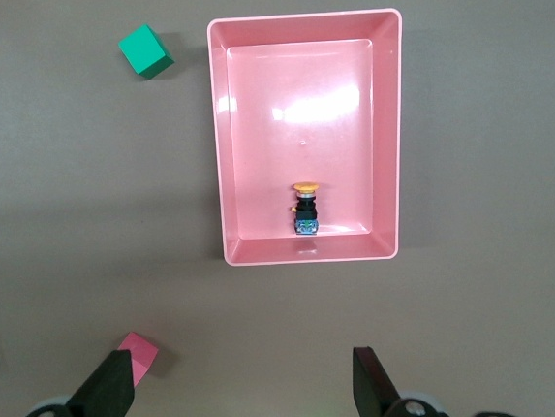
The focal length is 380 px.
what is distance of the surface at (373, 346) to the camera
Use mm. -> approximately 656 mm
Can the camera see the tray right now? Yes or no? -> yes
How much distance lies between the surface at (9, 407) and the surface at (15, 235), point to point, in mm? -> approximately 342 mm
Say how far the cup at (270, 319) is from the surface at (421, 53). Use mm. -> This photo doesn't show any cup.
